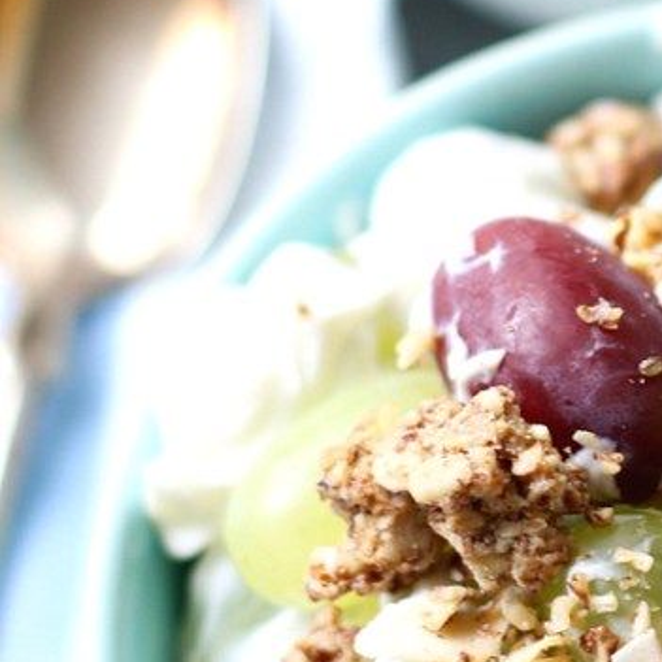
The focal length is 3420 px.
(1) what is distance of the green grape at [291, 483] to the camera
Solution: Approx. 10.4 in.
